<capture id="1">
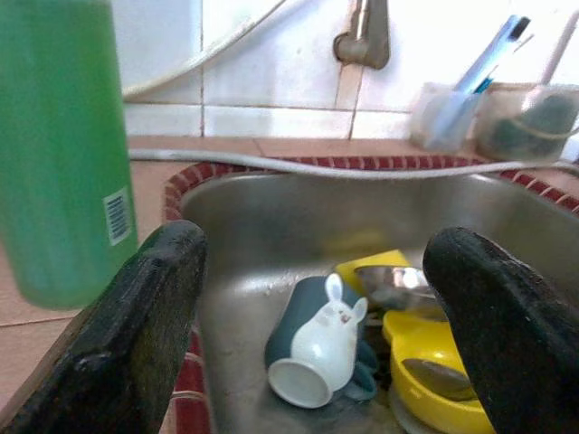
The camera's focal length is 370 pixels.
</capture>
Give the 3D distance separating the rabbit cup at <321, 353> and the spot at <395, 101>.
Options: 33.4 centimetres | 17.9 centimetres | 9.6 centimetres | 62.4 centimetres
33.4 centimetres
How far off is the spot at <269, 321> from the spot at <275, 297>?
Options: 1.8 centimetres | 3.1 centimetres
3.1 centimetres
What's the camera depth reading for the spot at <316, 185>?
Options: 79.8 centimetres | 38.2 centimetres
38.2 centimetres
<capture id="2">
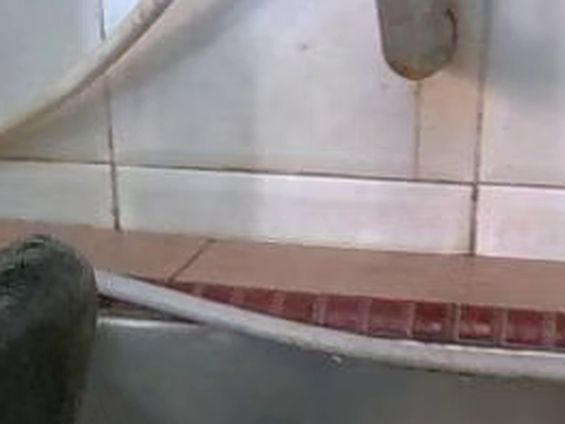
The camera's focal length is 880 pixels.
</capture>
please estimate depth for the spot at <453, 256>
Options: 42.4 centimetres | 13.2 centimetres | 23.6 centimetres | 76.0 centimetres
42.4 centimetres
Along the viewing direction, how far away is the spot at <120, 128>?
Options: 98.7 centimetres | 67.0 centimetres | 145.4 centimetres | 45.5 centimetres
45.5 centimetres
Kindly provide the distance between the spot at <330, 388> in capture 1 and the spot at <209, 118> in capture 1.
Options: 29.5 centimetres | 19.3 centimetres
29.5 centimetres
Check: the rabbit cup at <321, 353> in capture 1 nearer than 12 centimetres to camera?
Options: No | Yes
No
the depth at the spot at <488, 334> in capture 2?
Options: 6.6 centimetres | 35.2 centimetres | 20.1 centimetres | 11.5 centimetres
35.2 centimetres
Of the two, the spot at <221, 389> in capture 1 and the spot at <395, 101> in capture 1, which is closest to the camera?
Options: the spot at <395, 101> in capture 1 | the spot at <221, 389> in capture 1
the spot at <221, 389> in capture 1
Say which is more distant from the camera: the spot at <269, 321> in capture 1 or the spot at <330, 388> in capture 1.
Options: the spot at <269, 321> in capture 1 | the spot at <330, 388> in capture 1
the spot at <269, 321> in capture 1
